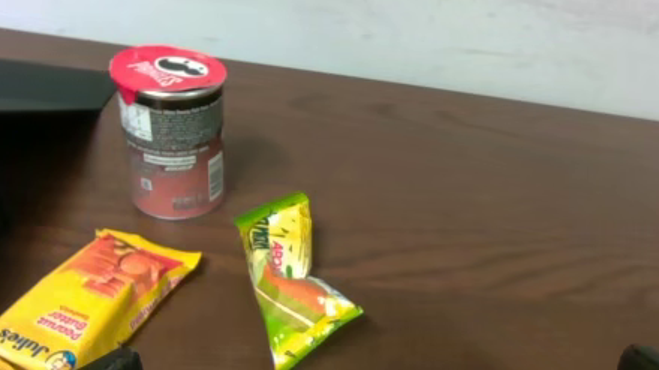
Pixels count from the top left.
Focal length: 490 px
- gripper aperture needed for the grey can at (174, 129) (m)? Digits only.
= 0.060
- wondering how long the grey can at (174, 129) is
Give it in m. Digits only.
= 0.119
- Please tell me the depth of the grey can at (174, 129) as seen from the camera. Give it in m. Digits only.
= 0.303
